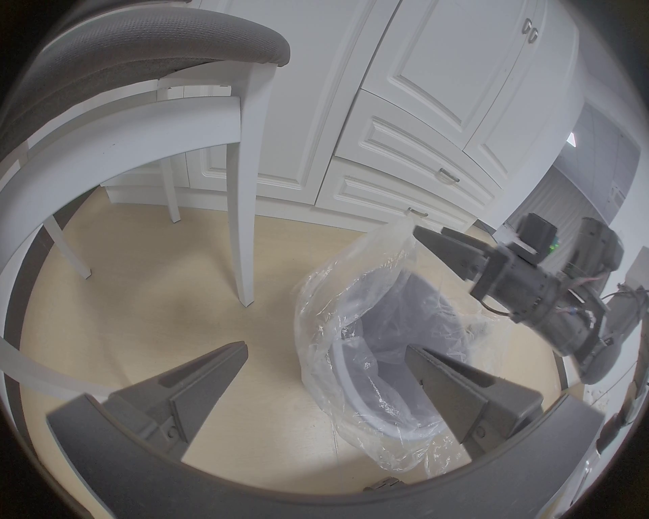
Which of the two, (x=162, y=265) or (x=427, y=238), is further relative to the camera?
(x=162, y=265)

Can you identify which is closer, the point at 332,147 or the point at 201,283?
the point at 201,283

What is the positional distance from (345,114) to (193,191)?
493 millimetres

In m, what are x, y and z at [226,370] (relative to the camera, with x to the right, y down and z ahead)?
(-0.049, 0.055, 0.072)

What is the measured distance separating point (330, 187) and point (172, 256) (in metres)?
0.496

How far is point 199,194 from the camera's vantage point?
463 mm

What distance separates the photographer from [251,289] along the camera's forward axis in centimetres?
33.9

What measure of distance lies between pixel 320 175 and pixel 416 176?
0.310 metres

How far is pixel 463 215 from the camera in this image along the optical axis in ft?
2.168

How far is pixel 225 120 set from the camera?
102 millimetres

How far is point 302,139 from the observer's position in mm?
389

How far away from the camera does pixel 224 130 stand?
10.7 cm

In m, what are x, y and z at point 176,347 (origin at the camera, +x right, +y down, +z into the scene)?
(-0.301, 0.178, 0.269)

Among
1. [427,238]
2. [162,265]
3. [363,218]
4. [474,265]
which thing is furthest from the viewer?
[363,218]

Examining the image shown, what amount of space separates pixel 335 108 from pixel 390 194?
0.332 metres

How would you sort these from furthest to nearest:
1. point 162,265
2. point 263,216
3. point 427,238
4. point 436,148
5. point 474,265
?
1. point 263,216
2. point 436,148
3. point 162,265
4. point 427,238
5. point 474,265

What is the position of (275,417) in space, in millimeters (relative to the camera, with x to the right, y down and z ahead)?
(-93, 300, 257)

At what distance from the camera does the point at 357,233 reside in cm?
69.2

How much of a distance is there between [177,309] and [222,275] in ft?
0.443

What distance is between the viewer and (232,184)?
0.533ft

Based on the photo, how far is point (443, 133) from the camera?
38.2 centimetres

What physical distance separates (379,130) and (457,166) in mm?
321
